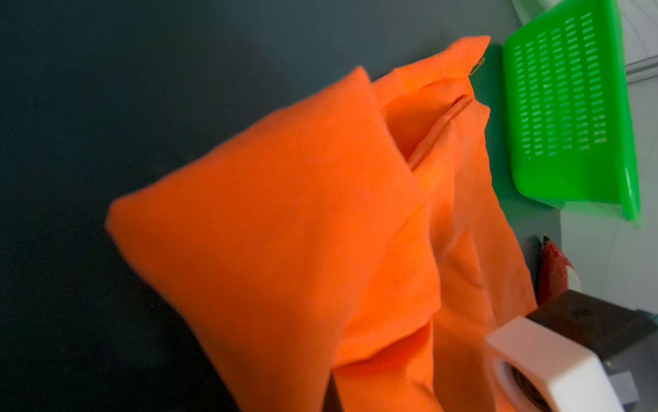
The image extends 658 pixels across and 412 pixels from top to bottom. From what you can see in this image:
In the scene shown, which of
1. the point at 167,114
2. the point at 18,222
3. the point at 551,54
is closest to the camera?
the point at 18,222

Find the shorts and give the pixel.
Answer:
(272, 244)

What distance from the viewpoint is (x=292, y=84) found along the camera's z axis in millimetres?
128

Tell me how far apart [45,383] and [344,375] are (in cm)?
9.6

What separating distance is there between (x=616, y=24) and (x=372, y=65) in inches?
11.36

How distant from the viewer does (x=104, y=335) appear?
74 millimetres

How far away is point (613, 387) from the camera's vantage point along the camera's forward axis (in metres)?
0.12

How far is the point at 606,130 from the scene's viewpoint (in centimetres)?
29.4

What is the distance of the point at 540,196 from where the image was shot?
35.0 cm

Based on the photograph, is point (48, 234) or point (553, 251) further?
point (553, 251)

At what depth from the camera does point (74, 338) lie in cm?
6.9

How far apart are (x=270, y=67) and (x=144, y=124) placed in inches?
2.28

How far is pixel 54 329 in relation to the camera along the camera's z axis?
66 millimetres

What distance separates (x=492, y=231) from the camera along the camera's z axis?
0.28 meters

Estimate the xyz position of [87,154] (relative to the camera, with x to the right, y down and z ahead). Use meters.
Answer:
(-0.068, -0.014, 0.073)

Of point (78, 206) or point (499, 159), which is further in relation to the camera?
point (499, 159)

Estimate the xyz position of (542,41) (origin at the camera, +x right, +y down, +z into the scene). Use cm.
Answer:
(23.7, -17.3, 34.4)

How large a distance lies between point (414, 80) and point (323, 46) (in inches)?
3.15
